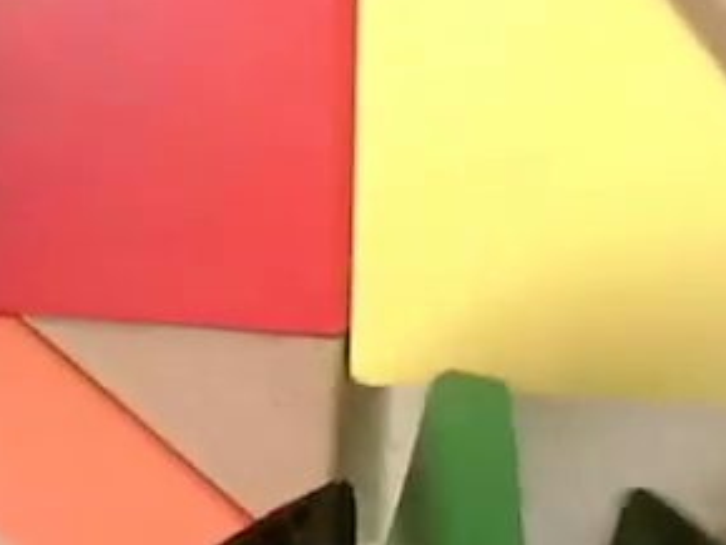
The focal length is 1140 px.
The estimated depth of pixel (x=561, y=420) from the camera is 0.134 m.
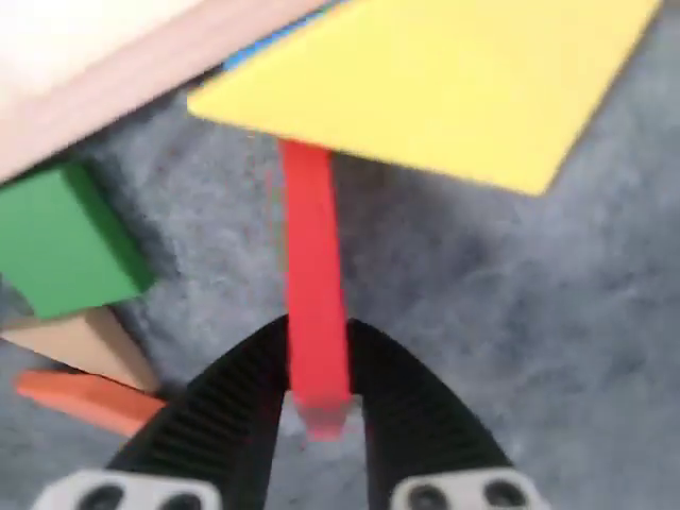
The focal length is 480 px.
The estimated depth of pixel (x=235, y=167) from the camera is 0.113 m.
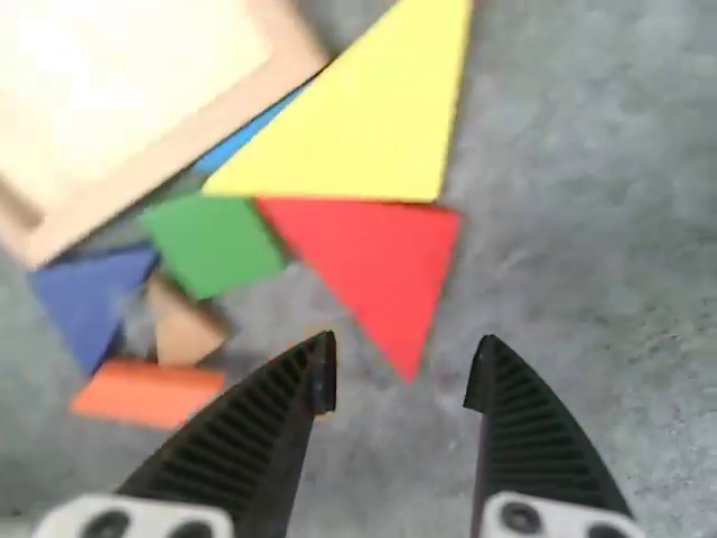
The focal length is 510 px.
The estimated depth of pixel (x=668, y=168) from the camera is 0.157 m.
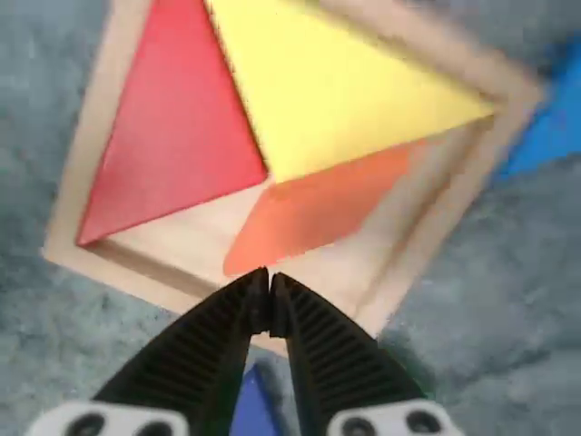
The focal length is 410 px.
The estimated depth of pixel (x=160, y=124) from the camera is 0.132 m.
